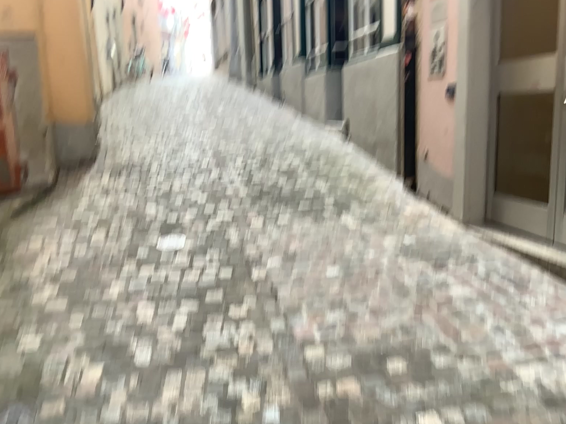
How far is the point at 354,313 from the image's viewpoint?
2930mm

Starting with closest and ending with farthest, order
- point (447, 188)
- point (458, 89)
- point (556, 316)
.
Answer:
point (556, 316)
point (458, 89)
point (447, 188)

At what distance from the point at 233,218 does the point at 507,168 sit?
2.16 metres

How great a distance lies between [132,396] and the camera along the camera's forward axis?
2216mm

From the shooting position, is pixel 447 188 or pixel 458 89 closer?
pixel 458 89

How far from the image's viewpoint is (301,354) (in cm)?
255

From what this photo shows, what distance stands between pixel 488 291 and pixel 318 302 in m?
0.91

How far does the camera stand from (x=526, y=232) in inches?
147

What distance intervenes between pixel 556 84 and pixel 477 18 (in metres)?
0.86

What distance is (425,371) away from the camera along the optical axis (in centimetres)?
239

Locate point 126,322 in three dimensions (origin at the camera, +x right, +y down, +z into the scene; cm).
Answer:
(-77, 54, 282)

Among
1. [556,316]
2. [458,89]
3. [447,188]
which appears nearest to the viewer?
[556,316]

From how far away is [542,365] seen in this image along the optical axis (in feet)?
7.88

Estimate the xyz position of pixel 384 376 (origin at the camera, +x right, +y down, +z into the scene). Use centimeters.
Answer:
(41, 66, 236)

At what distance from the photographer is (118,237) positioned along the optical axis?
13.3 ft

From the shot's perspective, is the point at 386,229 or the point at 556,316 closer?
the point at 556,316

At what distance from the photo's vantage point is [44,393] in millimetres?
2227

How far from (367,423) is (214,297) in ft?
4.25

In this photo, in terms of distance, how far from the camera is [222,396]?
2.23 metres

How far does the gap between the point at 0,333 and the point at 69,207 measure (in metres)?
2.25

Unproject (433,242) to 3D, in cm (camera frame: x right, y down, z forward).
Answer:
(100, 21, 394)

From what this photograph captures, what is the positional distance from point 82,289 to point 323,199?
2362mm
